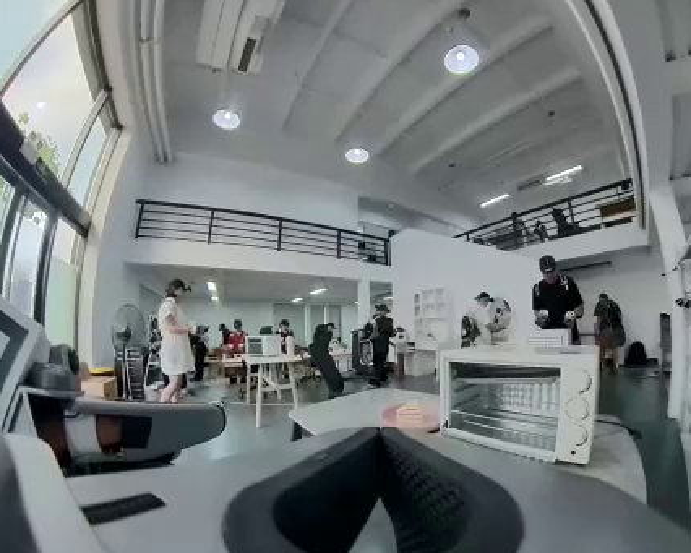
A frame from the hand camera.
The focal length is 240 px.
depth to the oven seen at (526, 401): 2ft
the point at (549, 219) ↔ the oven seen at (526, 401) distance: 19ft
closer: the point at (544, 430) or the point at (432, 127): the point at (544, 430)
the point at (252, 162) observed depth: 17ft
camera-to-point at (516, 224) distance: 16ft
